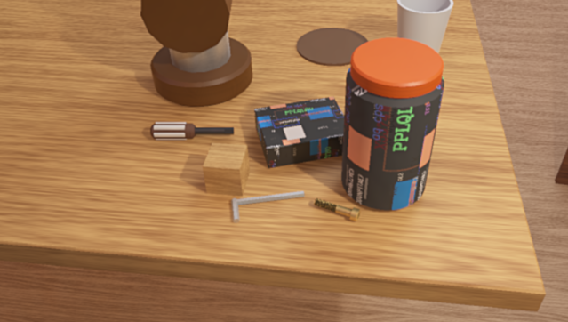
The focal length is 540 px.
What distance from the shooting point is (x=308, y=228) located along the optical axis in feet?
1.665

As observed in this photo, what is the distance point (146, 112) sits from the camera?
0.656m

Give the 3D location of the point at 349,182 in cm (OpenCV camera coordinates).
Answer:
(6.4, 2.1, 51.8)

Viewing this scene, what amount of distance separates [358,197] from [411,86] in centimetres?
13.6

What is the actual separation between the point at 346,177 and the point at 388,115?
0.334 feet

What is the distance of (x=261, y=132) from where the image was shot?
57.3cm

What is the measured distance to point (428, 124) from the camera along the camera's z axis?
45.5 centimetres

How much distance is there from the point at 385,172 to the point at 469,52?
35.1cm

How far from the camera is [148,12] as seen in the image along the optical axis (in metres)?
0.587

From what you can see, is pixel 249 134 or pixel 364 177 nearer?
pixel 364 177

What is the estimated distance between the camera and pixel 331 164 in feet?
1.884

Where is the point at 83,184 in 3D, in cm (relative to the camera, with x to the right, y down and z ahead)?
(-20.6, 2.4, 56.4)

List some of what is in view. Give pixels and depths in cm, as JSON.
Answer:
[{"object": "cube", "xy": [227, 169], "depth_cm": 52.1}, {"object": "hex key", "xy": [260, 199], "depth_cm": 53.1}, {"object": "screwdriver", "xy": [184, 131], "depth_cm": 60.2}, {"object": "cup", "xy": [420, 21], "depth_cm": 63.2}]

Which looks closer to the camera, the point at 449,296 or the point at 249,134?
the point at 449,296

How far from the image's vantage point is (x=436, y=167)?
56.4 cm

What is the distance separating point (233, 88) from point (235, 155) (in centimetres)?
15.0

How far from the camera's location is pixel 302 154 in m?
0.569
